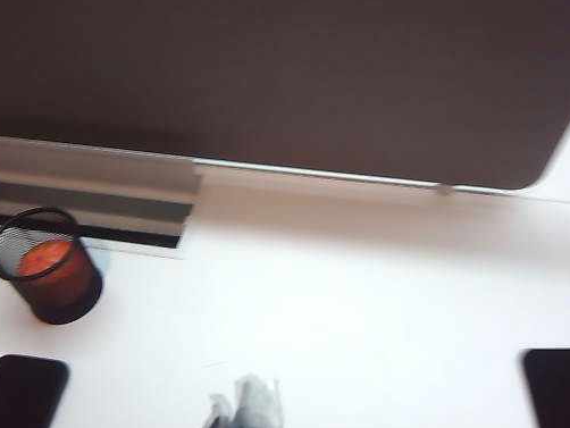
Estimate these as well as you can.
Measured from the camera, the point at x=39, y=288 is 53.4 cm away.
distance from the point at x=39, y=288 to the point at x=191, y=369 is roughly 17.9 cm
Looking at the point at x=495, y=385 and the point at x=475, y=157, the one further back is the point at x=475, y=157.
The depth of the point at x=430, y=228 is 64.9 cm.
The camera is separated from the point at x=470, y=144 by 59.3 cm.
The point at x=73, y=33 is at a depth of 55.0 cm.
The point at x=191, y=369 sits 54.4 cm from the camera.
